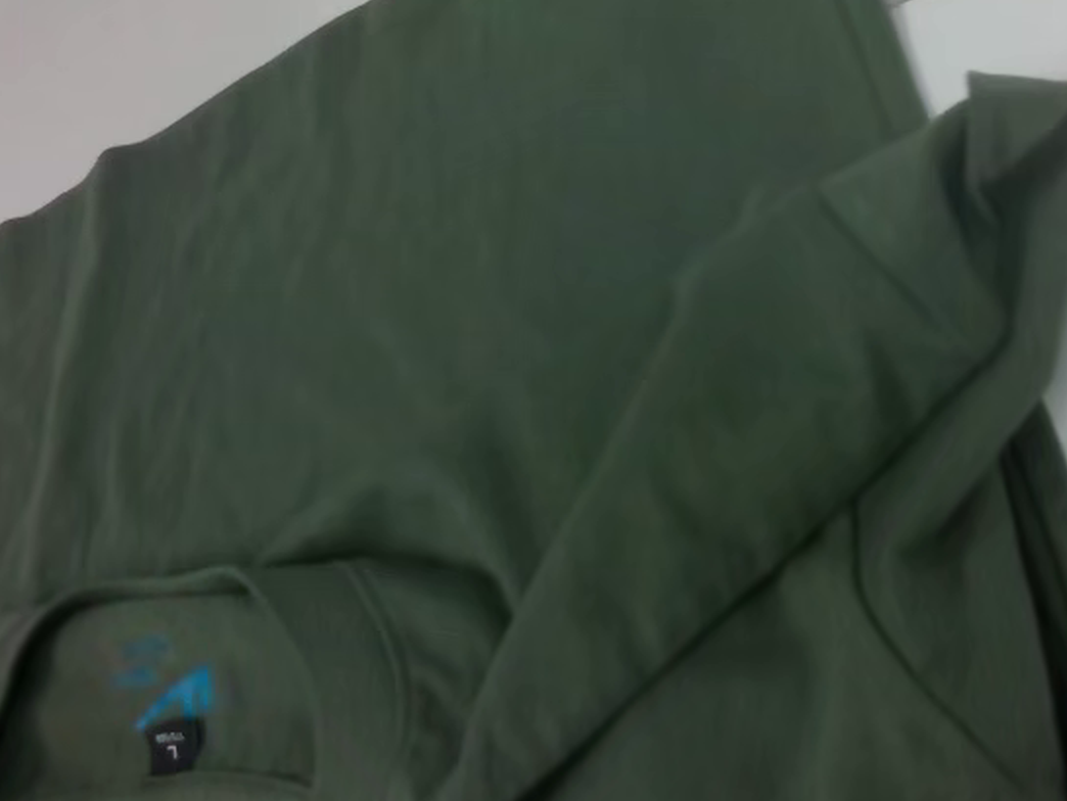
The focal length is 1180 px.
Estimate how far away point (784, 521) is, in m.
0.24
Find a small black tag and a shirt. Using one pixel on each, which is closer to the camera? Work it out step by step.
Small black tag: at (175, 745), depth: about 31.9 cm
Shirt: at (876, 333), depth: about 24.6 cm
Compare the depths: 24.6 < 31.9
Closer: shirt
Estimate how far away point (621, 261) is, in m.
0.31
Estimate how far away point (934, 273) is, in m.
0.24
